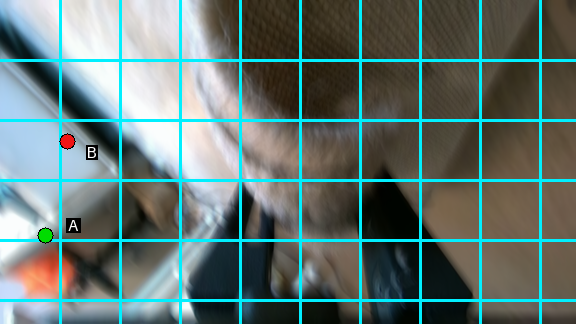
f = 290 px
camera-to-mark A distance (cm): 111.6
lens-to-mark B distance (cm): 115.5
